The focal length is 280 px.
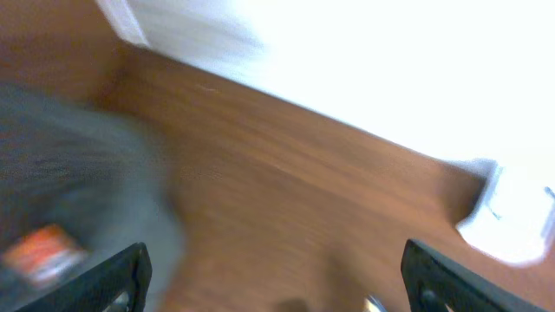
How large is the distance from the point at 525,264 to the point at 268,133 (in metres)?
0.502

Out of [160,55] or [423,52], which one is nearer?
[423,52]

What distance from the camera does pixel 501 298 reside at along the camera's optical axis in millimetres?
62

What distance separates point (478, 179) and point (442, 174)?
67 millimetres

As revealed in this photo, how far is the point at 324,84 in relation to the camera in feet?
1.679

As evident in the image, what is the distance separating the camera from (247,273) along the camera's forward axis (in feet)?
1.494

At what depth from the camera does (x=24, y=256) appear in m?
0.392

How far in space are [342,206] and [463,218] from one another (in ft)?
0.711

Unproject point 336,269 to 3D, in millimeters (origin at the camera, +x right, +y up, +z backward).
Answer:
(96, -184, -461)

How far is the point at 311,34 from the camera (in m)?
0.427

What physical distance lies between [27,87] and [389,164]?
66.3 centimetres

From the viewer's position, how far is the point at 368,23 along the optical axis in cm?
37.3

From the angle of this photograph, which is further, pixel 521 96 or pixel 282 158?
pixel 282 158

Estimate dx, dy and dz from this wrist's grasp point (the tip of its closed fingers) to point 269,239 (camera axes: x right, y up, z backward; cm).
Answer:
(-1.5, -10.7, -38.4)

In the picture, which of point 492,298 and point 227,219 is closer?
point 492,298

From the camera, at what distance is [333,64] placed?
462mm

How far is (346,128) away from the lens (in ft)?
1.883

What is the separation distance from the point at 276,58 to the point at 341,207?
29.3cm

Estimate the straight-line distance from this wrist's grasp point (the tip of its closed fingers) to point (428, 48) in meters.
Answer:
0.379

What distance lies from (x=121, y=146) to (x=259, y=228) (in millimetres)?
287

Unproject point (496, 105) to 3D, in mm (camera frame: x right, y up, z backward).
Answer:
(309, 73, -395)

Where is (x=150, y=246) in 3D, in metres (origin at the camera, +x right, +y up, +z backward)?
(-0.198, -0.139, -0.432)

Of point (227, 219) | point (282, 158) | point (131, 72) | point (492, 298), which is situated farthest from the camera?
point (131, 72)

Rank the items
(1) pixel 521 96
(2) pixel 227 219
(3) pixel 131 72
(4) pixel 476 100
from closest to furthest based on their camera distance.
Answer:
(1) pixel 521 96 → (4) pixel 476 100 → (2) pixel 227 219 → (3) pixel 131 72

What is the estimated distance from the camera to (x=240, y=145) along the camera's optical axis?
0.555 m

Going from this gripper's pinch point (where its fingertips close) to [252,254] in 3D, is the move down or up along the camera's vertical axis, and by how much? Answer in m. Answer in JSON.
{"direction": "down", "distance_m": 0.129}

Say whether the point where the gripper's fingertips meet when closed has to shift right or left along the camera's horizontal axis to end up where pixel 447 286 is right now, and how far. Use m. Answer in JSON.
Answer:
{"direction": "right", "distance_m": 0.044}
